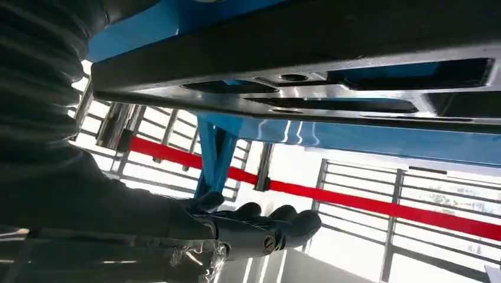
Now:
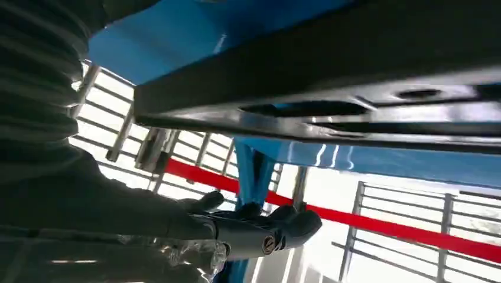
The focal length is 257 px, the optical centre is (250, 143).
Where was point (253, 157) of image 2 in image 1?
[215, 133]
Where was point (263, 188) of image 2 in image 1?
[225, 164]
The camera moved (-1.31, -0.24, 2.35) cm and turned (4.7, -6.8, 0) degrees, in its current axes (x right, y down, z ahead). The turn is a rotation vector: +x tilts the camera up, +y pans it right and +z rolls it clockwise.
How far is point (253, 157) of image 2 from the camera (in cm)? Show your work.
Same point in image 1: (215, 133)
Lens distortion: small
Corrected for the turn = (215, 133) rotated by (-4.7, 6.8, 0) degrees = (246, 154)
Disparity in x = 246 − 253 = -7 px, too small to triangulate
Depth by eye ≈ 46.8 cm
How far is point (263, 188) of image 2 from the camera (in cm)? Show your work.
Same point in image 1: (225, 164)
Lens distortion: small
Corrected for the turn = (225, 164) rotated by (-4.7, 6.8, 0) degrees = (255, 185)
Disparity in x = 255 − 263 = -8 px, too small to triangulate
Depth by eye ≈ 48.5 cm
